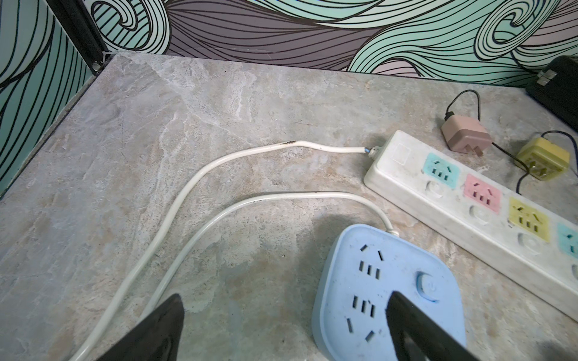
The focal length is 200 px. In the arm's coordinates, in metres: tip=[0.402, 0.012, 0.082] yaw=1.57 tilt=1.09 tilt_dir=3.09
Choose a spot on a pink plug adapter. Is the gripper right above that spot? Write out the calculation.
Pink plug adapter: pixel (466, 136)
Spot straight below the gripper: (277, 314)
Gap right in the picture ≈ 0.243 m
Gap up in the picture ≈ 0.185 m
Picture right, in the arm's axes = (cos(yaw), sin(yaw)) = (cos(1.57), sin(1.57)) = (0.001, 1.000)
Picture up, in the arm's axes = (-sin(yaw), cos(yaw)) = (-1.000, 0.001)
Move = gap right × picture right + gap up × picture up = 0.243 × (0.001, 1.000) + 0.185 × (-1.000, 0.001) = (-0.185, 0.243) m
New position = tip + move = (0.402, 0.012) + (-0.185, 0.243) = (0.217, 0.255) m
Length of the move = √((-0.185)² + 0.243²) = 0.305 m
Lined up (within 0.02 m)? 0.305 ≥ 0.02, so no
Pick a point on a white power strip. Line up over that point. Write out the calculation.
White power strip: pixel (514, 235)
Spot straight below the gripper: (277, 314)
Gap right in the picture ≈ 0.216 m
Gap up in the picture ≈ 0.056 m
Picture right, in the arm's axes = (cos(yaw), sin(yaw)) = (cos(1.57), sin(1.57)) = (0.001, 1.000)
Picture up, in the arm's axes = (-sin(yaw), cos(yaw)) = (-1.000, 0.001)
Move = gap right × picture right + gap up × picture up = 0.216 × (0.001, 1.000) + 0.056 × (-1.000, 0.001) = (-0.056, 0.216) m
New position = tip + move = (0.402, 0.012) + (-0.056, 0.216) = (0.346, 0.228) m
Length of the move = √((-0.056)² + 0.216²) = 0.223 m
Lined up already (within 0.02 m)? 0.223 ≥ 0.02, so no
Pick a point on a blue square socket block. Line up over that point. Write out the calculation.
Blue square socket block: pixel (440, 169)
Spot straight below the gripper: (277, 314)
Gap right in the picture ≈ 0.173 m
Gap up in the picture ≈ 0.123 m
Picture right, in the arm's axes = (cos(yaw), sin(yaw)) = (cos(1.57), sin(1.57)) = (0.001, 1.000)
Picture up, in the arm's axes = (-sin(yaw), cos(yaw)) = (-1.000, 0.001)
Move = gap right × picture right + gap up × picture up = 0.173 × (0.001, 1.000) + 0.123 × (-1.000, 0.001) = (-0.123, 0.173) m
New position = tip + move = (0.402, 0.012) + (-0.123, 0.173) = (0.279, 0.185) m
Length of the move = √((-0.123)² + 0.173²) = 0.212 m
Lined up already (within 0.02 m)? 0.212 ≥ 0.02, so no
